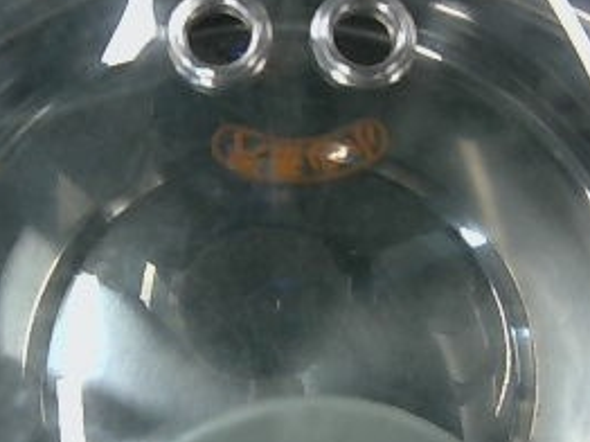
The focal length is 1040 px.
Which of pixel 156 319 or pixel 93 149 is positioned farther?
pixel 156 319

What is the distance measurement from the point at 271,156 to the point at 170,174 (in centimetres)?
2.6

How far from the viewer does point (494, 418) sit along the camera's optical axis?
28.2 cm

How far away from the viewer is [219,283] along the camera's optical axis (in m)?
0.27

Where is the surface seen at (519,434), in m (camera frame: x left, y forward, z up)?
(-0.060, 0.280, -0.057)

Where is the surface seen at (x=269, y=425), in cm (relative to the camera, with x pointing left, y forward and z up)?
(0.4, 16.0, -3.1)

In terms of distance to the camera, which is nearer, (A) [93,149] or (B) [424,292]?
(A) [93,149]

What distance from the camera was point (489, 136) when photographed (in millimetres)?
253

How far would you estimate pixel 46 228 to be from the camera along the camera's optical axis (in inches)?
10.03

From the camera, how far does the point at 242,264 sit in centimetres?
27.3

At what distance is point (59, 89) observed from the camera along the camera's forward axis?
0.22 meters

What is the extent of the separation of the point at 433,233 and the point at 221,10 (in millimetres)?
91

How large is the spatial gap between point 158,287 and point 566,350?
107 mm

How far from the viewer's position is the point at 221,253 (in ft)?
0.89

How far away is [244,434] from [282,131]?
11.0 centimetres

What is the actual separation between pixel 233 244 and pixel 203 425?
0.376 feet

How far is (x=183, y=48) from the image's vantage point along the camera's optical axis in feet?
0.73

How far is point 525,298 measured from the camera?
0.899ft

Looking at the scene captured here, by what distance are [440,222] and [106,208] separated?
0.09 m

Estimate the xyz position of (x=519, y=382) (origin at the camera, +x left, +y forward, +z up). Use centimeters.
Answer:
(-6.0, 28.0, -4.3)
